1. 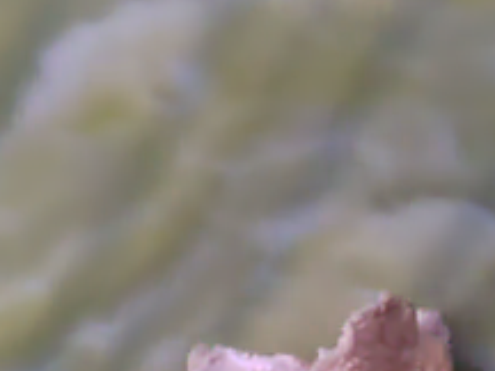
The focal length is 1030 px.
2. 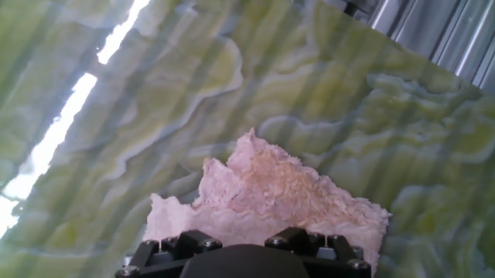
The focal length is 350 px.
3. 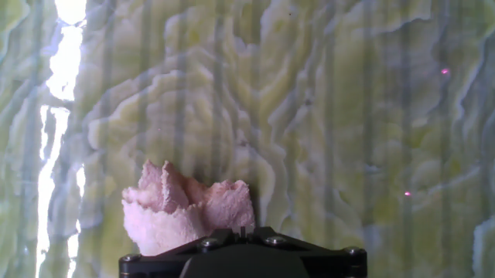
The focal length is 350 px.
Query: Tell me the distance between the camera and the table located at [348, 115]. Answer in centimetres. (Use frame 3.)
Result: 36.9 cm
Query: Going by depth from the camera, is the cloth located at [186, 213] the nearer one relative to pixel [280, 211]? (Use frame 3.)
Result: yep
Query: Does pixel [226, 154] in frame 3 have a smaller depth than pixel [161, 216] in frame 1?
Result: nope
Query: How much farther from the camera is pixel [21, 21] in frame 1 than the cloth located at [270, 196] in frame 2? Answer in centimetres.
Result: 5.0 cm
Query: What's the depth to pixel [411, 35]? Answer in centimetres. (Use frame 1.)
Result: 25.7 cm
